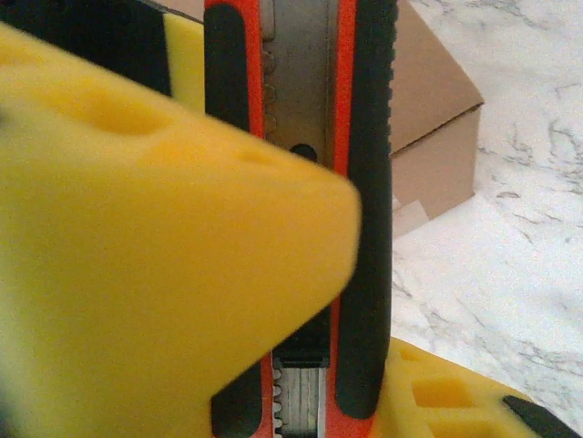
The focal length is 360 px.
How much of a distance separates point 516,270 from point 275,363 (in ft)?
0.82

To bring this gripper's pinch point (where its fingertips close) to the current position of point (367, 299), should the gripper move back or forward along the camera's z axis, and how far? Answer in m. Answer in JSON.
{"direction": "back", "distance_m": 0.023}

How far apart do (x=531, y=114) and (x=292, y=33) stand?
28.0 cm

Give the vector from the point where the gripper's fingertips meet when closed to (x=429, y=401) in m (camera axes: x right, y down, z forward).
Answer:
(0.027, 0.000, -0.022)

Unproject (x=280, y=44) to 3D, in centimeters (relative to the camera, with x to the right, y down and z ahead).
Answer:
(-0.2, -3.3, 6.6)

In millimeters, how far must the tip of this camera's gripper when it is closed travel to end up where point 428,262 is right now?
222

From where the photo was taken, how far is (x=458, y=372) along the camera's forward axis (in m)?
0.07

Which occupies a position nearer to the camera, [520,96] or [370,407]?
[370,407]

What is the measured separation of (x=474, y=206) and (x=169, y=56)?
0.25 m

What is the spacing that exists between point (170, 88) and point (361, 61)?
0.07m

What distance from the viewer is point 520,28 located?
0.931 feet

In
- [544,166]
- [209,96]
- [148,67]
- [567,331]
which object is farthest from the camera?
[544,166]

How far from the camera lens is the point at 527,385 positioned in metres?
0.25

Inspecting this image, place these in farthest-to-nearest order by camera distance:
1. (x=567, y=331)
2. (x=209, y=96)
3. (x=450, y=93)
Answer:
(x=567, y=331), (x=450, y=93), (x=209, y=96)

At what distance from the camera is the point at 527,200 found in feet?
0.86

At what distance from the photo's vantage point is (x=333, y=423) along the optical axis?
0.253 feet

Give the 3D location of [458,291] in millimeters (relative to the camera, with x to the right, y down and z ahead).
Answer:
(128, 53, 273)

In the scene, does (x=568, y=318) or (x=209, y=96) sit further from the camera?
(x=568, y=318)

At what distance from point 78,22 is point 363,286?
0.10 metres

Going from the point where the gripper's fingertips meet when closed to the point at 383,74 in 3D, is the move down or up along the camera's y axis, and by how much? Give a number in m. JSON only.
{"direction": "up", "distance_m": 0.062}

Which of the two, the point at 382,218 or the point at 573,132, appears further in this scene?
the point at 573,132

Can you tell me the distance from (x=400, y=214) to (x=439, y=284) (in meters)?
0.09

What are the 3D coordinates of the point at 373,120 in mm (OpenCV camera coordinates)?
(15, -18, 65)

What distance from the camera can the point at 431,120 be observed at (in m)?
0.14

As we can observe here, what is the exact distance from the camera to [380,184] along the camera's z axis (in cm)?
6.7

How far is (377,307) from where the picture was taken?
0.07m

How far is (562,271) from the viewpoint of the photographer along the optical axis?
0.812ft
